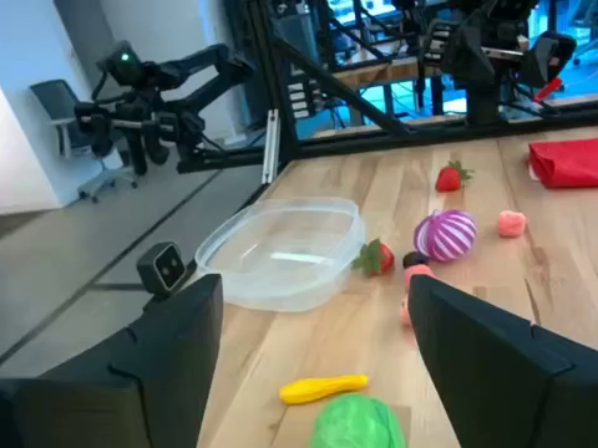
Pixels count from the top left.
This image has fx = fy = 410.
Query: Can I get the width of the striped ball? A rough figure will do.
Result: 55 millimetres.
